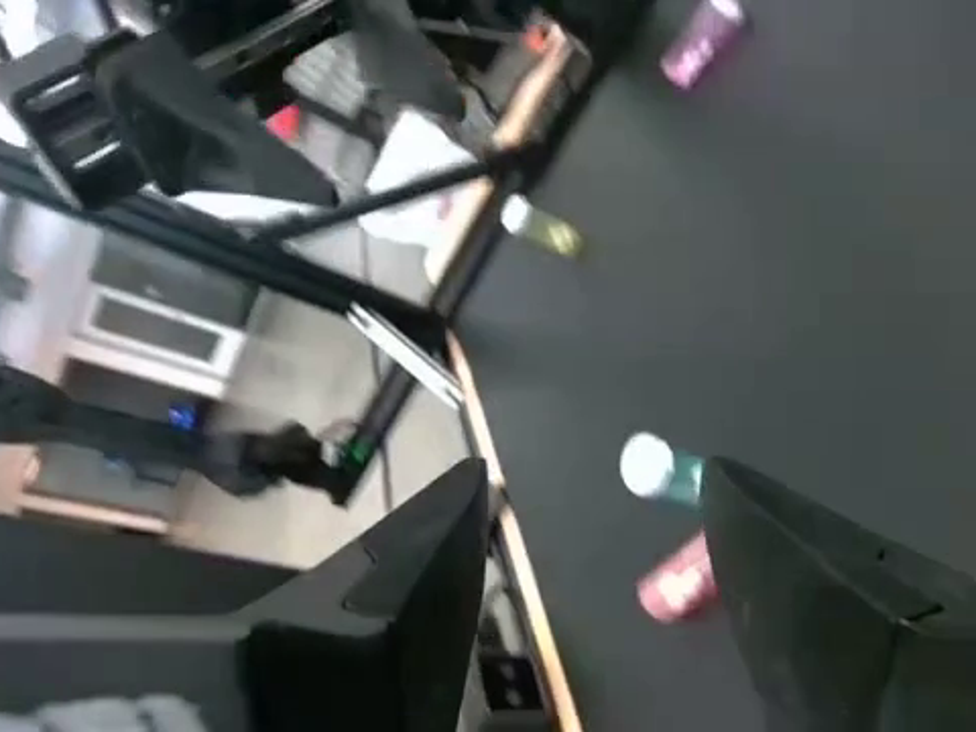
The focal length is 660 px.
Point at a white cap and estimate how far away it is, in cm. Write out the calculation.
Location: (645, 454)
Edges: (647, 434), (647, 497)
Span in pixels = 497 - 434 = 63 px
Real span: about 3.0 cm
Distance = focal length * real span / span in pixels = 660 * 3.0 / 63 = 31.4 cm
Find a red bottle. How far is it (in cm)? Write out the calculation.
Location: (678, 588)
Edges: (665, 560), (702, 606)
Span in pixels = sqrt((702 - 665)^2 + (606 - 560)^2) = 59 px
Real span: about 2.8 cm
Distance = focal length * real span / span in pixels = 660 * 2.8 / 59 = 31.3 cm
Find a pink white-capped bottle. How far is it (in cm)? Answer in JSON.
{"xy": [704, 49], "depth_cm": 47.6}
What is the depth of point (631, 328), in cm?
45.7
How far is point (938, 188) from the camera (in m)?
0.295
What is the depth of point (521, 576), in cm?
47.4
